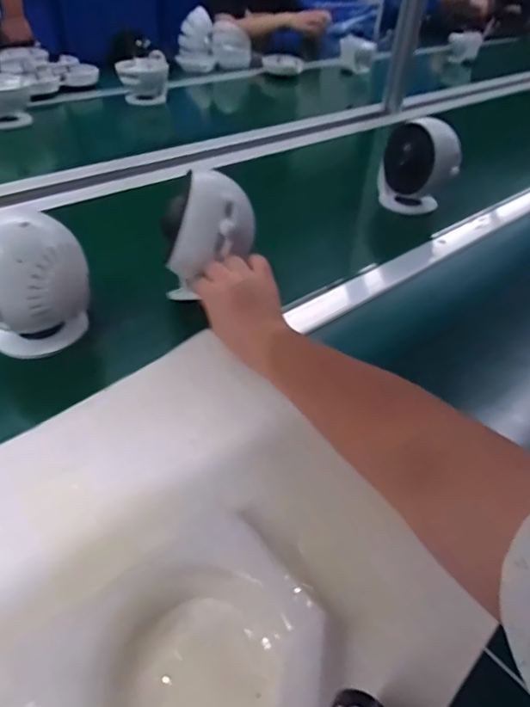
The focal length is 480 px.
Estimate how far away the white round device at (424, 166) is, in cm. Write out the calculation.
Opposite edges: (420, 117), (420, 215)
Physical size ≈ 15.6 cm
Size in pixels = 215 - 117 = 98 px
Depth = focal length · physical size / size in pixels = 480 · 15.6 / 98 = 76.4 cm
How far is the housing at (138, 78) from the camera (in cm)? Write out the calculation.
Opposite edges: (153, 50), (153, 105)
Physical size ≈ 12.9 cm
Size in pixels = 105 - 50 = 55 px
Depth = focal length · physical size / size in pixels = 480 · 12.9 / 55 = 112.6 cm
